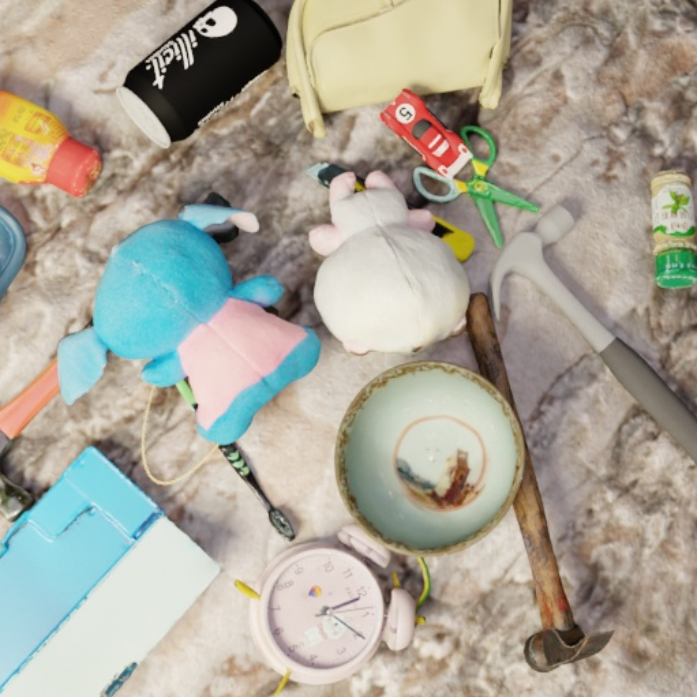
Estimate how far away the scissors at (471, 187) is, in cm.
119.1
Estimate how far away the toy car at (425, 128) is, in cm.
116.5
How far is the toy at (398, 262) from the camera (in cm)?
111.9
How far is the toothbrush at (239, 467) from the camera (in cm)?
109.4
